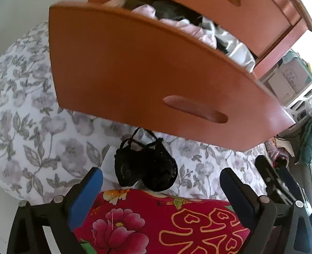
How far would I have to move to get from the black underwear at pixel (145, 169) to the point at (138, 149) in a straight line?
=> Around 66 mm.
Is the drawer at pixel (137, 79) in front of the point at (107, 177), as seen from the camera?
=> Yes
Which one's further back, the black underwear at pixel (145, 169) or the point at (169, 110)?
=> The black underwear at pixel (145, 169), by depth.
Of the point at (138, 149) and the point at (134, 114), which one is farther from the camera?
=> I'd go with the point at (138, 149).
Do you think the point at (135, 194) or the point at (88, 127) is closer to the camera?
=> The point at (135, 194), by the look of it.
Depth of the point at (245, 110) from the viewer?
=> 165 mm, roughly.
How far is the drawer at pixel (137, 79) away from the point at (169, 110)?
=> 58 mm or so.
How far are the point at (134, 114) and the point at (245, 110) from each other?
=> Roughly 150 mm.
